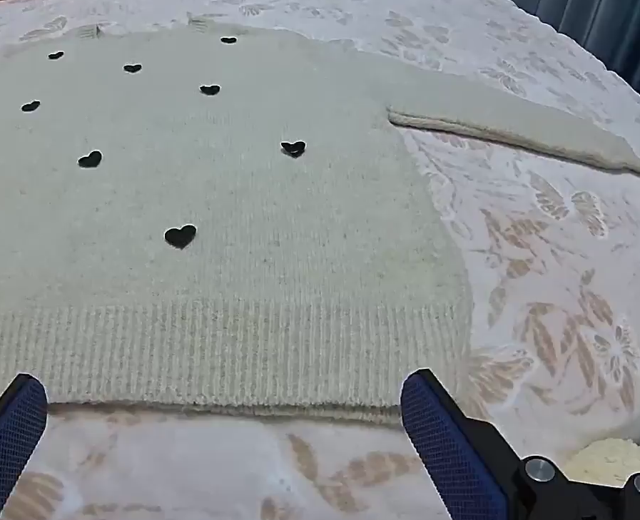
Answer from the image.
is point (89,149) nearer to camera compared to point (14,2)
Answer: yep
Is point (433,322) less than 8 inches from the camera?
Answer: nope
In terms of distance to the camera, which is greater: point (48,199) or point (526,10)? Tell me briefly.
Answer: From the camera's viewpoint, the farther of point (48,199) and point (526,10) is point (526,10).
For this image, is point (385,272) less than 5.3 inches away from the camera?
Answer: nope
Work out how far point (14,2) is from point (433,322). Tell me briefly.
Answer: The Euclidean distance from point (14,2) to point (433,322) measures 38.7 inches.
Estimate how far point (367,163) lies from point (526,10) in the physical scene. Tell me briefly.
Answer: In the real scene, point (526,10) and point (367,163) are separated by 72.4 inches, point to point.
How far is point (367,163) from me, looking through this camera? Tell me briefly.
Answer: The distance between the lens and point (367,163) is 13.6 inches.
